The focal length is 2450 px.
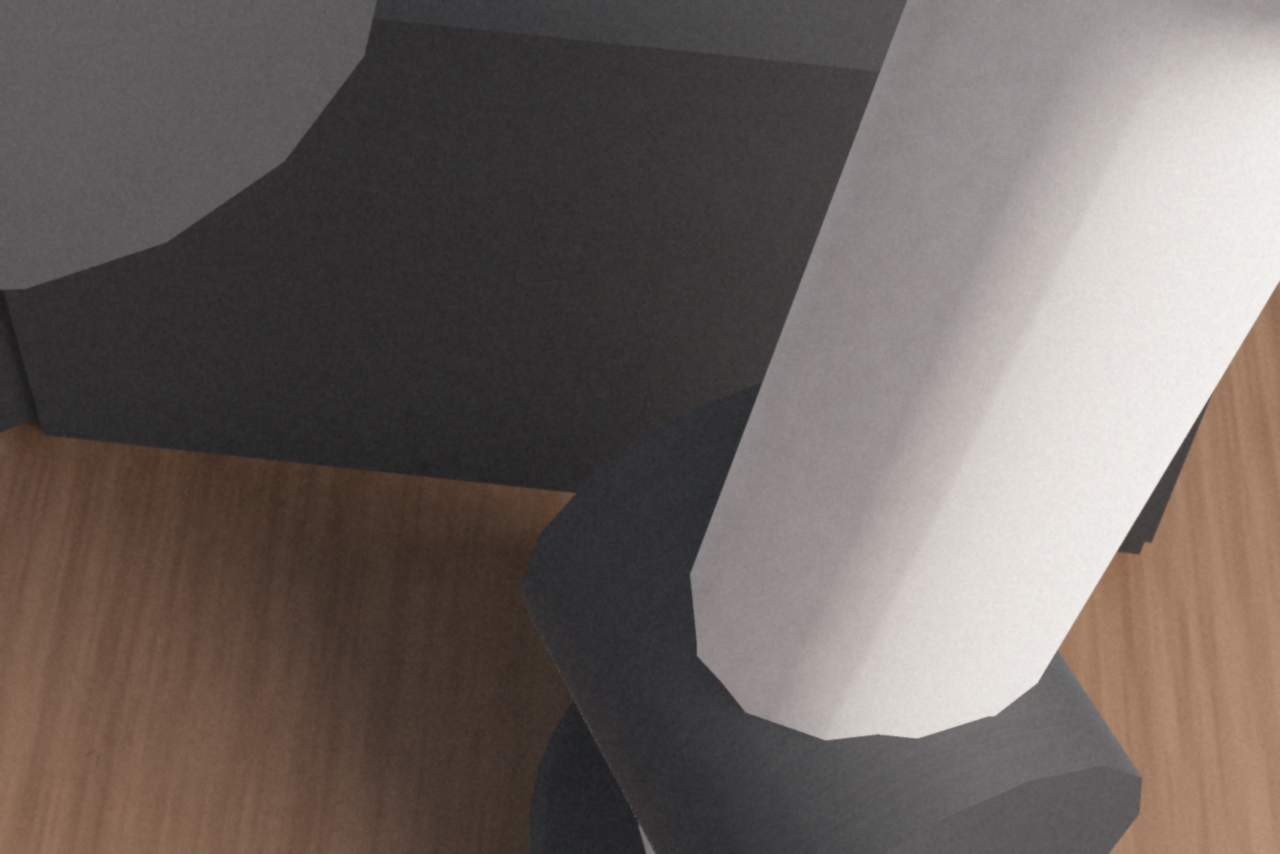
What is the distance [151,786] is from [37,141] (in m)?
0.325

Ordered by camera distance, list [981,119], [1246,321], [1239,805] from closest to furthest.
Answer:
[981,119] → [1246,321] → [1239,805]

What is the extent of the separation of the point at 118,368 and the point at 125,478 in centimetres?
3.9

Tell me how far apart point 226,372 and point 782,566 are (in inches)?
9.57

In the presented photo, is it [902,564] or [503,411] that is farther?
[503,411]

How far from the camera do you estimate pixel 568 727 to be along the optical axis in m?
0.616

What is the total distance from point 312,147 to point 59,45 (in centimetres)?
25.0

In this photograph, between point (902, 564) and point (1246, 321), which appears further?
point (902, 564)

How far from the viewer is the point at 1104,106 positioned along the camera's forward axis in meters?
0.362

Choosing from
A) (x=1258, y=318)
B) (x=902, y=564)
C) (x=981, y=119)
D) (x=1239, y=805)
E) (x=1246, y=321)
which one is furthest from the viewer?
(x=1258, y=318)

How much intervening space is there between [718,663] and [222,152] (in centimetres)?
18.3

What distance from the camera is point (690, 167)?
22.70 inches

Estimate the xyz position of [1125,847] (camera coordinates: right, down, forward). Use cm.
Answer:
(12.7, 11.0, 64.2)

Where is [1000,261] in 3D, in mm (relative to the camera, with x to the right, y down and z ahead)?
(58, -26, 391)

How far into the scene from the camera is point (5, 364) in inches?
26.60

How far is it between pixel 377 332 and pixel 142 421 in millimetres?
88

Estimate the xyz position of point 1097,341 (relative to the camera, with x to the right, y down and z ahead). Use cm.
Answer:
(7.4, -1.4, 39.8)

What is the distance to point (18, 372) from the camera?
0.681 m

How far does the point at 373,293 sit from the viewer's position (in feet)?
2.066

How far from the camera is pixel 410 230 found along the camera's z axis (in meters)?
0.607

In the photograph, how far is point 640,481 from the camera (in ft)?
1.741

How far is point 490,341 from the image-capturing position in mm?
642
